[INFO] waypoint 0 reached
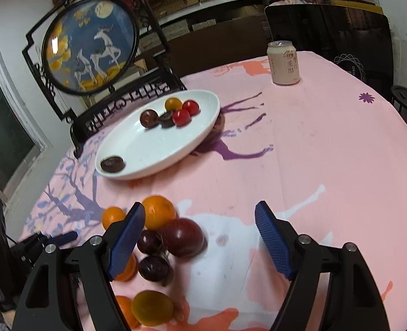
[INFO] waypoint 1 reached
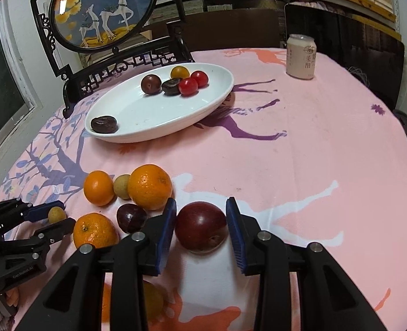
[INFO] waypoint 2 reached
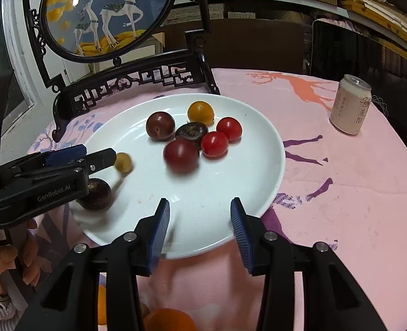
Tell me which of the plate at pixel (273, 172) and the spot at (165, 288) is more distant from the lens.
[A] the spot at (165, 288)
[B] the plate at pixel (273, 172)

[B]

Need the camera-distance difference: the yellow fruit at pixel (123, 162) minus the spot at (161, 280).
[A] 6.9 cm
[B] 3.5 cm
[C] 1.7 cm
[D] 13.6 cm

[A]

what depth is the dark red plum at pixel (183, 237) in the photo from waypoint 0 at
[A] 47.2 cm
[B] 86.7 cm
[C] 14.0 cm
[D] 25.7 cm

[C]

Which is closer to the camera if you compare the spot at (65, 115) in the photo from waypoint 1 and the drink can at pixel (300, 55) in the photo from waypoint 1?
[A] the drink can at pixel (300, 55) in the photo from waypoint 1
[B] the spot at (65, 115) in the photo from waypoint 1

[A]

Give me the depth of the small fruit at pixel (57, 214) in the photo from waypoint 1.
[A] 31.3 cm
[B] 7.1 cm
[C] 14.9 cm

[C]

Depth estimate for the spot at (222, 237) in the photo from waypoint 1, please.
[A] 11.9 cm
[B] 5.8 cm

[A]

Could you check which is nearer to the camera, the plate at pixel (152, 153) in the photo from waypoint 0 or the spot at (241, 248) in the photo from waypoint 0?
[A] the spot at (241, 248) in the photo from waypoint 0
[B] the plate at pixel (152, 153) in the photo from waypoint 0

[A]

